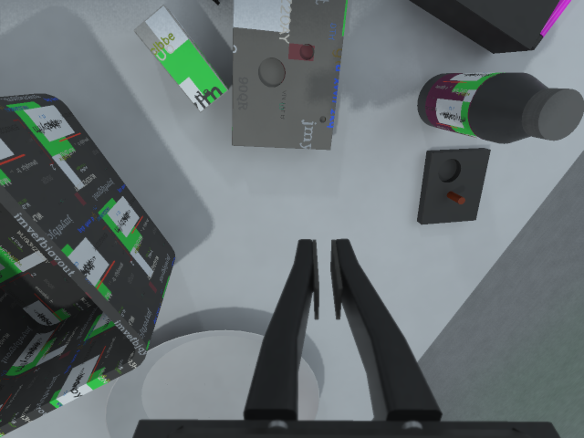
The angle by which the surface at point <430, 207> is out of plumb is 90°.
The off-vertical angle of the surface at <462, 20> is 0°.
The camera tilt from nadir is 24°.
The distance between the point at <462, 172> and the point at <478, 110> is 4 in.
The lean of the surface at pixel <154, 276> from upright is 0°.
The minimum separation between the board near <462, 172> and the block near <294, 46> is 4 in.
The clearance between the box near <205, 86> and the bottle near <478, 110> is 7 in.
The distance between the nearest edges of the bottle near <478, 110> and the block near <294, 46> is 3 in.
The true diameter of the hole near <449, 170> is 1 in.
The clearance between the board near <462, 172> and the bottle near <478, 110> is 1 in.
